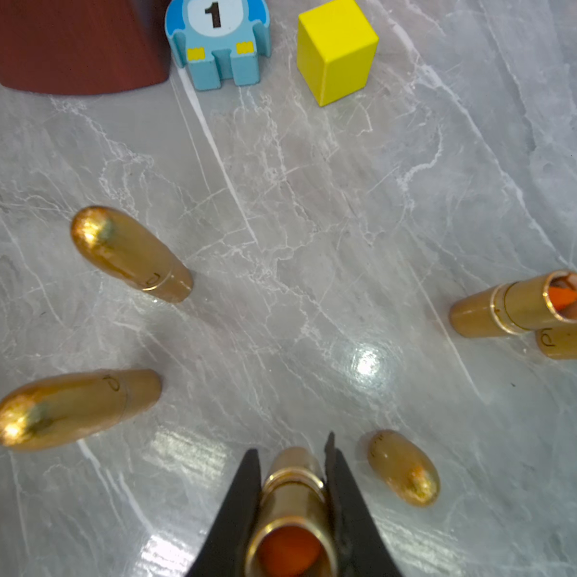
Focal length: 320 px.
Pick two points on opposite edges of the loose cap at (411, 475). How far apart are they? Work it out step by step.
True size ≈ 3.7 cm
Edges: (370, 436), (436, 499)
Apparent size = √((436 − 370)² + (499 − 436)²) = 91 px
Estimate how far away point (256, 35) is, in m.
0.174
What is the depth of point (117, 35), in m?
0.154
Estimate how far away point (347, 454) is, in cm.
14.5
